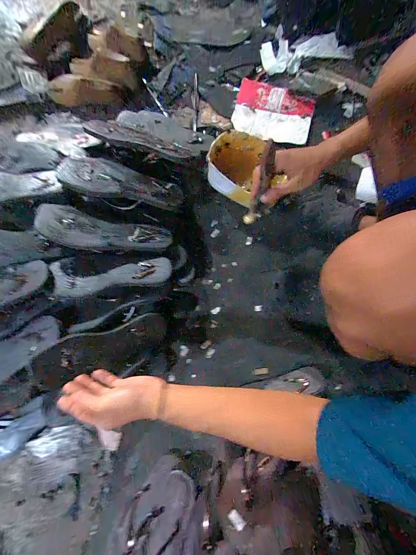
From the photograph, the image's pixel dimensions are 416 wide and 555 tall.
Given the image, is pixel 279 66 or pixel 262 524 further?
pixel 279 66

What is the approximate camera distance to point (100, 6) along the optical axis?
783 millimetres

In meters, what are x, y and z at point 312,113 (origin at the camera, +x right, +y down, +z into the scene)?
(0.303, -0.473, 0.674)

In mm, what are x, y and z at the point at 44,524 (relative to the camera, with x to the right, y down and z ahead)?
(-346, 523, 493)

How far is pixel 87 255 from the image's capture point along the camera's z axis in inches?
18.31

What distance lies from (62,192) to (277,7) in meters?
0.967

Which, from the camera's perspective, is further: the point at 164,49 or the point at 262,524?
the point at 164,49

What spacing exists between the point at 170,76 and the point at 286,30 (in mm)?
402

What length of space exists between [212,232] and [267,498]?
0.536 m

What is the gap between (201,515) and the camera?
16.88 inches

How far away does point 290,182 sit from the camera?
1.331ft

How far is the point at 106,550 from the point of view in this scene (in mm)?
452

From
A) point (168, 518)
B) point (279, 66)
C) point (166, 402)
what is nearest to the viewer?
point (166, 402)

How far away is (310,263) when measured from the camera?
54.6 cm

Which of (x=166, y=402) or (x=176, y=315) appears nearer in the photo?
(x=166, y=402)

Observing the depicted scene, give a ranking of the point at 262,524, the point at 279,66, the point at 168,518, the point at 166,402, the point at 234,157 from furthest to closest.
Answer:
the point at 279,66 > the point at 234,157 > the point at 168,518 > the point at 262,524 > the point at 166,402

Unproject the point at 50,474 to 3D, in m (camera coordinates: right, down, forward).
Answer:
(-0.345, 0.430, 0.510)

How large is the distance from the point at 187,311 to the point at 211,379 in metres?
0.161

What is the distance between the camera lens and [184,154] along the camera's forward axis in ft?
1.787

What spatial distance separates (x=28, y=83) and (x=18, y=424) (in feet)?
3.009

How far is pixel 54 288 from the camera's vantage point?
1.470ft

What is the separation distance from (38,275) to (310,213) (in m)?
0.584

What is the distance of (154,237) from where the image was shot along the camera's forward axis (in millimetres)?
506
